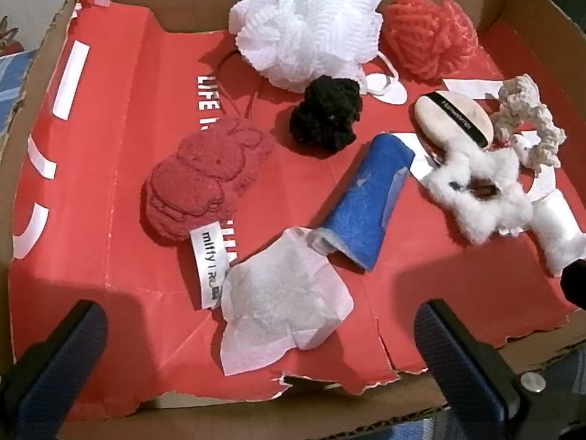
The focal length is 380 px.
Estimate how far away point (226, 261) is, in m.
0.155
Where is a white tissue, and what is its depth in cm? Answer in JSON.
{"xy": [284, 299], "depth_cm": 14.5}
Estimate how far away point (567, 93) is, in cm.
21.2
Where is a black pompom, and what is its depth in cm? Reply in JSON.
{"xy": [328, 112], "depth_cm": 17.9}
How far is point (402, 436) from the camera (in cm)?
12.3
